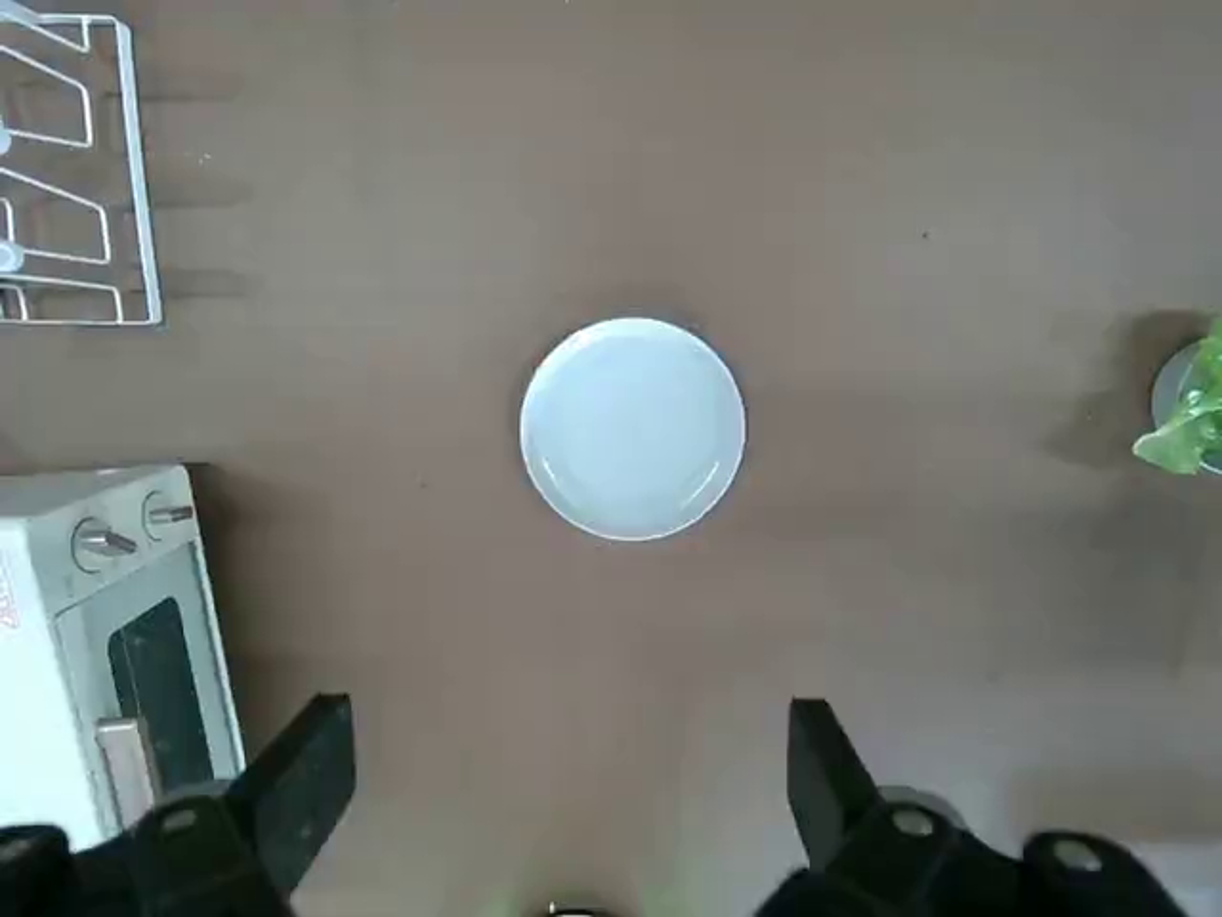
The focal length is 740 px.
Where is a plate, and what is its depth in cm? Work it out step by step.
Location: (634, 415)
Endpoints: (520, 428), (745, 428)
Span in the image = 745 - 520 = 225 px
Physical span ≈ 18.5 cm
Distance from the camera = focal length · physical span / span in the image = 740 · 18.5 / 225 = 60.8 cm
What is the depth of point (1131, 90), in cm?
57.7
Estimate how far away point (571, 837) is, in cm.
70.5
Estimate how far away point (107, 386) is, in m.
0.618
